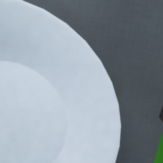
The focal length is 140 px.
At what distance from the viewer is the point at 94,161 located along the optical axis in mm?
126

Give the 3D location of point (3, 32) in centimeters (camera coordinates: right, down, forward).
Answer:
(-6.4, -4.0, 11.7)

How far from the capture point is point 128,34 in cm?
13.4

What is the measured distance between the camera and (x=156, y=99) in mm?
141

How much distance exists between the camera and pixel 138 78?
138 millimetres

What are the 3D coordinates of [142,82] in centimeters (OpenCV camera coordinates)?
(5.9, 0.1, 13.9)

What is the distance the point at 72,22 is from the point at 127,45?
0.180 ft

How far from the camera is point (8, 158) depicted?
0.451 ft

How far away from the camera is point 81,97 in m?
0.127

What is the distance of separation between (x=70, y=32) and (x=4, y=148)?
0.130 m

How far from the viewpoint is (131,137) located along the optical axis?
0.472 feet

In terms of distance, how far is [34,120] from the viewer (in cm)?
13.5

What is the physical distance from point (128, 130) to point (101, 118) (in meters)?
0.041
